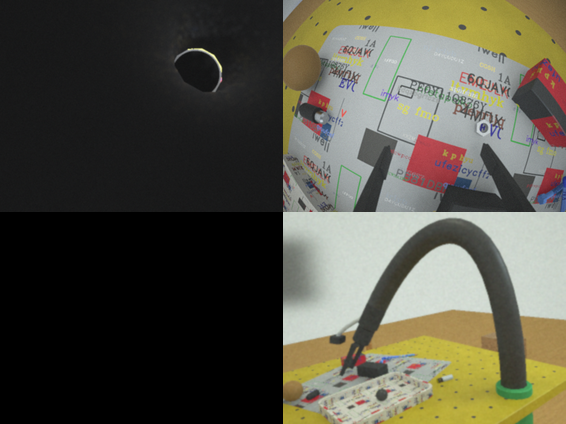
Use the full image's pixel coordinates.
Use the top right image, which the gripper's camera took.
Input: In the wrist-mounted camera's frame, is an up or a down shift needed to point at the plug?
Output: Up.
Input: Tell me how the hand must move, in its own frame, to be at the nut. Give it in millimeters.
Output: 46 millimeters right / 7 millimeters up / 20 millimeters forward.
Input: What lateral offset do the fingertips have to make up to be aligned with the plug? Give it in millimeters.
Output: 127 millimeters left.
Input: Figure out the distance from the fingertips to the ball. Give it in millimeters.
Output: 155 millimeters.
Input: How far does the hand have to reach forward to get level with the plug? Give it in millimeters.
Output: 24 millimeters.
